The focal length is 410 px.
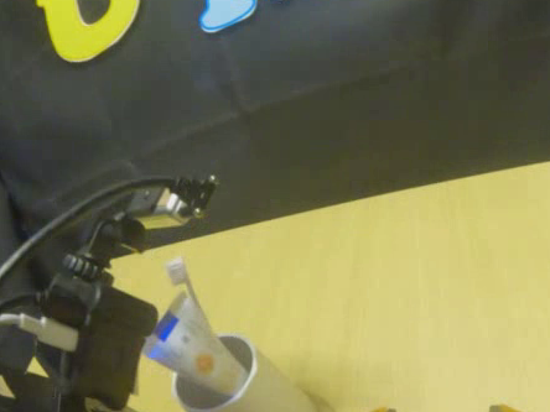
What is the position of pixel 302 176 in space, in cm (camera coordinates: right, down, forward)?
(4.7, -5.8, 69.3)

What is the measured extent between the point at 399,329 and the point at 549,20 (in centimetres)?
50.6

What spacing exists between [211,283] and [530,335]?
434 millimetres

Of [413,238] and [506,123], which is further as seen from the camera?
[506,123]

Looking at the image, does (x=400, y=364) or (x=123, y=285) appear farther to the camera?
(x=123, y=285)

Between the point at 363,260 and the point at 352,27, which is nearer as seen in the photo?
the point at 363,260

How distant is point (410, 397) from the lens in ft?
0.845

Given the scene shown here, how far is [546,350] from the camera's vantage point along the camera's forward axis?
23.0cm

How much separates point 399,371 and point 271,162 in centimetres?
49.0

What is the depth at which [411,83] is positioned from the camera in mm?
539

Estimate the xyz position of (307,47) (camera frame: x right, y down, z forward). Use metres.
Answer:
(0.029, -0.274, 0.575)

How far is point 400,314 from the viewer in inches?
13.69

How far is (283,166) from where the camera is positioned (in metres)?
0.698

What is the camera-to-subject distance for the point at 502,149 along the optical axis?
1.749 ft

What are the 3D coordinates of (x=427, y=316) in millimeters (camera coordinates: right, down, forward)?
(134, 115, 329)

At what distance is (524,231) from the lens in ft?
1.210

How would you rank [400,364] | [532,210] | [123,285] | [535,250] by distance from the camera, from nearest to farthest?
[400,364] → [535,250] → [532,210] → [123,285]

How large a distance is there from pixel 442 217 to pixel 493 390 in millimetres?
285

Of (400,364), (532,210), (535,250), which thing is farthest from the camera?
(532,210)

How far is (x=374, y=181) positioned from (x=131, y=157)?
1.654 ft

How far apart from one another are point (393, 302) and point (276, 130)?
407 mm

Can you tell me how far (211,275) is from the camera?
0.593m

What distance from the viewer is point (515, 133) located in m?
0.511
